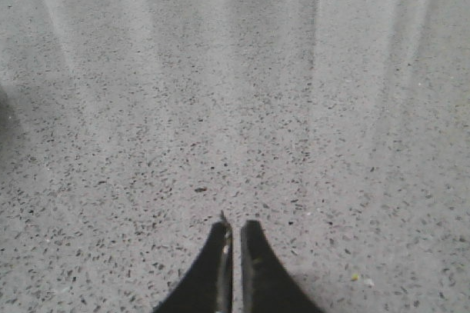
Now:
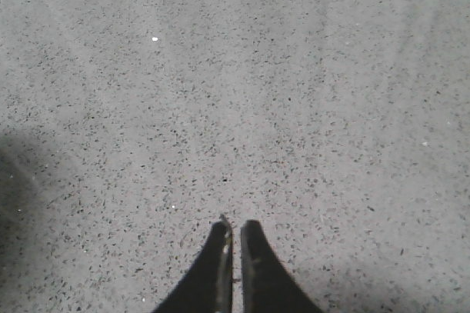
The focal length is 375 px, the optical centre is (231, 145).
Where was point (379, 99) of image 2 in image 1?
[354, 69]
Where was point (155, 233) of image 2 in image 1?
[124, 156]
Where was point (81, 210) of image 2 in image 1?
[52, 140]
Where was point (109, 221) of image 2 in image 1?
[78, 148]
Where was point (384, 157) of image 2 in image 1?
[357, 106]
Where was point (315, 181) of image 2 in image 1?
[289, 121]
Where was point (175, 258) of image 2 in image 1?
[141, 174]
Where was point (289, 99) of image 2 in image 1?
[269, 69]
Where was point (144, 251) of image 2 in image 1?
[109, 169]
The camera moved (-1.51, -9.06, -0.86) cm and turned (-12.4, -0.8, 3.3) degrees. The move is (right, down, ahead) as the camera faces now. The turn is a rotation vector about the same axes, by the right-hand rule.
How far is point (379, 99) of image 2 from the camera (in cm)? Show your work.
Match in image 1: (354, 69)
Lens distortion: small
Corrected for the turn = (354, 69) rotated by (12.4, 0.8, -3.3) degrees = (362, -29)
Parallax in y = -29 - 99 = -128 px
Pixels from centre = -29 - 145 = -174 px
Depth = (focal length * move down - pixels from centre * move ahead) / parallax = (375 * (-9.06) - (-174) * (-0.86)) / (-128) = (-3397.5 - 149.64) / (-128) = -3547.14 / (-128) = 27.7 cm
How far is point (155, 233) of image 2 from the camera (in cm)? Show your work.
Match in image 1: (124, 156)
Lens distortion: small
Corrected for the turn = (124, 156) rotated by (12.4, 0.8, -3.3) degrees = (127, 80)
Parallax in y = 80 - 233 = -153 px
Pixels from centre = 80 - 145 = -65 px
Depth = (focal length * move down - pixels from centre * move ahead) / parallax = (375 * (-9.06) - (-65) * (-0.86)) / (-153) = (-3397.5 - 55.9) / (-153) = -3453.4 / (-153) = 22.6 cm
